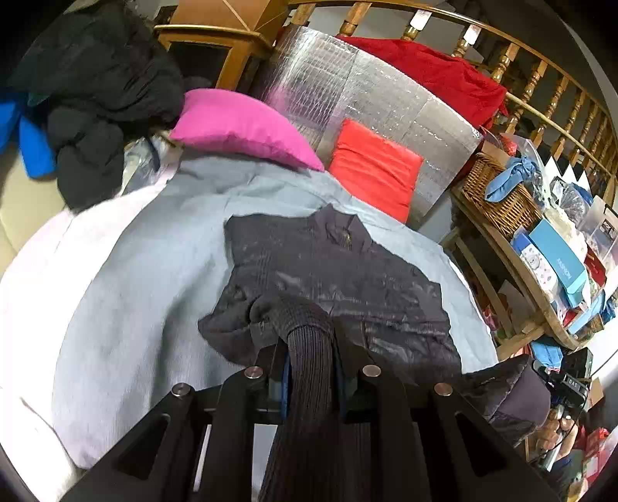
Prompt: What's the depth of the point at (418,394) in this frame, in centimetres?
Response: 6.8 cm

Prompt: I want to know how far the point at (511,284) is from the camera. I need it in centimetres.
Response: 80.3 cm

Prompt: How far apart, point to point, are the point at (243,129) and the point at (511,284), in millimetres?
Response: 1179 mm

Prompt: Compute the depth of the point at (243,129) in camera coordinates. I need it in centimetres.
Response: 40.0 cm

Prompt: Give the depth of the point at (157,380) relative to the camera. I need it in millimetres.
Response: 201 mm

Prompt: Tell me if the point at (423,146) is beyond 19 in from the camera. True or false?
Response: True

